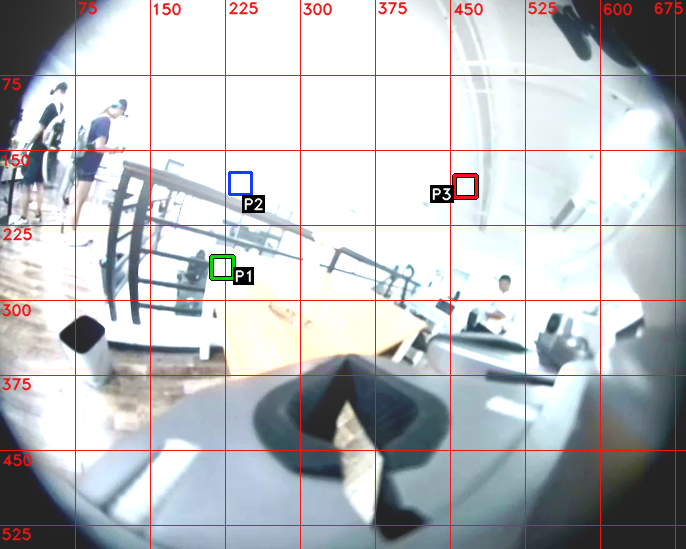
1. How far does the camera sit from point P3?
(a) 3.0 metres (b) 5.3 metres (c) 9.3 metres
(a)
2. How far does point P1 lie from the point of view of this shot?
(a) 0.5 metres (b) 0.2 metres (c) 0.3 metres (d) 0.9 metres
(a)
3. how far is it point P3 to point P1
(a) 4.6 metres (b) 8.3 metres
(a)
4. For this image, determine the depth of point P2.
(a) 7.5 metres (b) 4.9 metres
(b)
